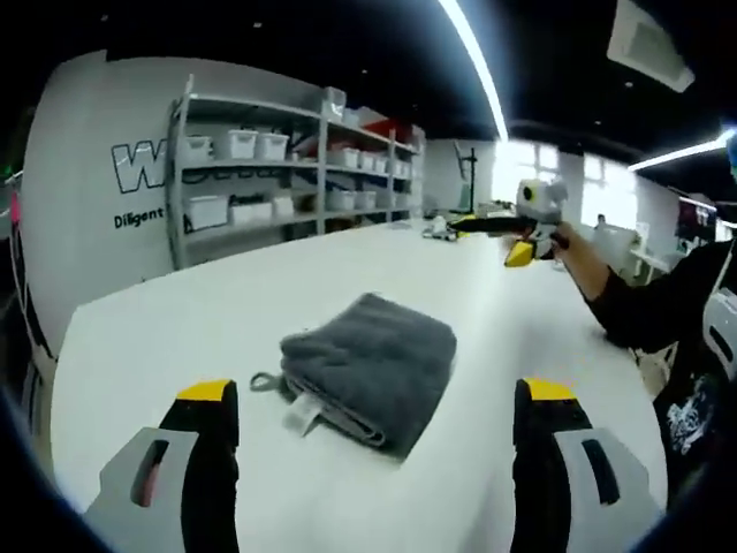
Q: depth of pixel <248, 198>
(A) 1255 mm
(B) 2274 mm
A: B
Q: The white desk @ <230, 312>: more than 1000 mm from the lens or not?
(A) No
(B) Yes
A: A
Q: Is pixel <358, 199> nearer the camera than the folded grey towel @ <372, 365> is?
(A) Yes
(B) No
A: B
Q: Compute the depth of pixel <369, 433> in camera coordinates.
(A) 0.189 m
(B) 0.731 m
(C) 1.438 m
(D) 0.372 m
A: A
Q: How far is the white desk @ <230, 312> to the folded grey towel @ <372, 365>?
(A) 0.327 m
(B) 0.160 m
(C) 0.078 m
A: A
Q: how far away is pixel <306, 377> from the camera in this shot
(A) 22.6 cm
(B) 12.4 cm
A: A
